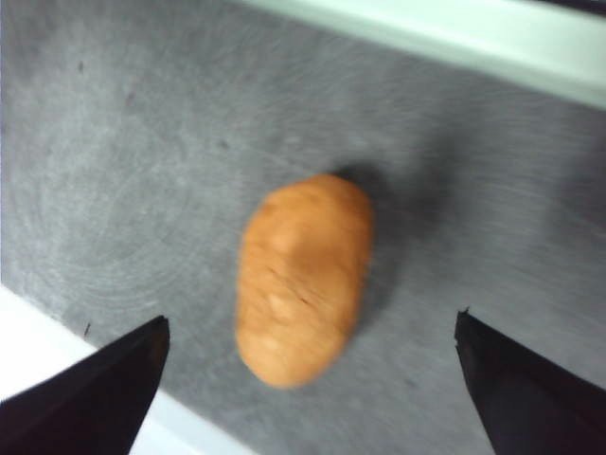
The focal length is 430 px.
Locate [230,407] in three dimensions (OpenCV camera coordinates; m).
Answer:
(-0.043, 0.096, 0.228)

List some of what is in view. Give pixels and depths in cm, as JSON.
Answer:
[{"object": "orange-brown potato", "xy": [301, 277], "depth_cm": 16.3}]

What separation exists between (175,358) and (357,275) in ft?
0.426

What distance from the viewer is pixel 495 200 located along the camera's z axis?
181 millimetres

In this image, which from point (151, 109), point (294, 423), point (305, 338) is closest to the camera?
point (305, 338)

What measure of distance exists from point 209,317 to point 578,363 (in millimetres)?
172

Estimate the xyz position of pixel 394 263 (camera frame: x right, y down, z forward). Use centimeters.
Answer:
(3.8, 1.7, 19.6)

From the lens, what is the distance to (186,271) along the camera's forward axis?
0.234 m

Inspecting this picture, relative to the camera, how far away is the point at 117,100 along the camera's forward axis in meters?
0.246

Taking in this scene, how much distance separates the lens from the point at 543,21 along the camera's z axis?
0.414 ft

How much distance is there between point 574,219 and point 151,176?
20.8 centimetres

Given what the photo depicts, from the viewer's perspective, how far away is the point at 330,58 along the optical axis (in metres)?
0.203

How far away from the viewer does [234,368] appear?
0.226 metres

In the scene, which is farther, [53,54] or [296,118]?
[53,54]

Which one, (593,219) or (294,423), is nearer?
(593,219)

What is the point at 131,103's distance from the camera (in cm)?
24.2

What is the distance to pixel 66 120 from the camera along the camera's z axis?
259mm

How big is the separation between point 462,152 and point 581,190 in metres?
0.048
